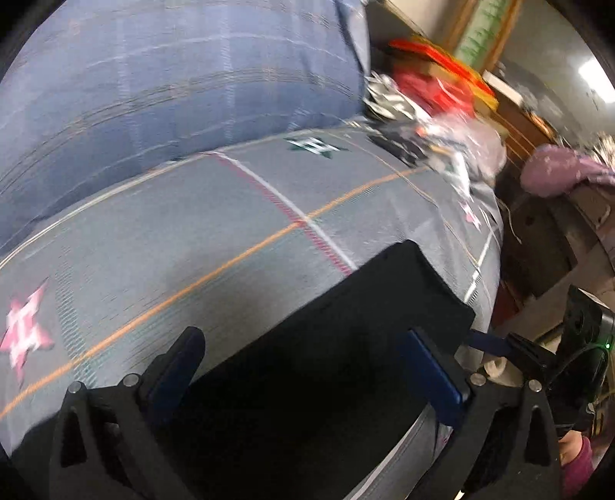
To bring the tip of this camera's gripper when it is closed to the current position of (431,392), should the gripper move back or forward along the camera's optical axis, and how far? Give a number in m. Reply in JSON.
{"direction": "back", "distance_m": 0.058}

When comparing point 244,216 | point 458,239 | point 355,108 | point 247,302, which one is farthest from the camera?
point 355,108

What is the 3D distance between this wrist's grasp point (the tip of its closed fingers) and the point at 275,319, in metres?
0.04

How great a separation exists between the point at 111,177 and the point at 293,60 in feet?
1.20

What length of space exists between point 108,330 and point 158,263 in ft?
0.23

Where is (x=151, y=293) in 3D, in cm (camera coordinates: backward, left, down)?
(-15.0, 11.6, 2.6)

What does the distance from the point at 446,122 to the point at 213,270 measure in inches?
24.13

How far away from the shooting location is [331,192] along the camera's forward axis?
0.28 m

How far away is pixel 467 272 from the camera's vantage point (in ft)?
0.93

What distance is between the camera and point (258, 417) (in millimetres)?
114

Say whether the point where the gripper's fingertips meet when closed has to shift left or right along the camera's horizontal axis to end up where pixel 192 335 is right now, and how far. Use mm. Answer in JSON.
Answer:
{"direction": "left", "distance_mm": 51}

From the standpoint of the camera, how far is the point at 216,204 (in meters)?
0.22

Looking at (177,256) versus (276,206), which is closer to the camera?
(177,256)

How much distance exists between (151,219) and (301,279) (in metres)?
0.16

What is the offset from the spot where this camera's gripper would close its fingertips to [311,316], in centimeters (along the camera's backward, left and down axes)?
(-3.1, -0.5, 0.5)

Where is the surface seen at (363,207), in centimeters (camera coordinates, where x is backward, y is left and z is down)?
(-27.3, -7.1, -6.2)

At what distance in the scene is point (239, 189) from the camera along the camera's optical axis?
0.24m

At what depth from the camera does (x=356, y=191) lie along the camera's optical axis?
0.29 metres

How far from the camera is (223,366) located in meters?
0.13

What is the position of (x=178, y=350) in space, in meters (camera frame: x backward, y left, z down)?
(-0.083, 0.053, 0.038)

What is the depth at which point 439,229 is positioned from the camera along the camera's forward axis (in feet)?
0.99

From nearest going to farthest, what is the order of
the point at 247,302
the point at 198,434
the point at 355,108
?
the point at 198,434 → the point at 247,302 → the point at 355,108

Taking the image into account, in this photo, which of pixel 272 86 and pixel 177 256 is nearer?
pixel 177 256

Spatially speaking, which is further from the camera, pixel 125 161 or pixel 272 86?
pixel 272 86

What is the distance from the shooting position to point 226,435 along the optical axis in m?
0.10

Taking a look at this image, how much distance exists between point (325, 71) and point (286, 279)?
45.9cm

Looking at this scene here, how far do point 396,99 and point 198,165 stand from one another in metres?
0.52
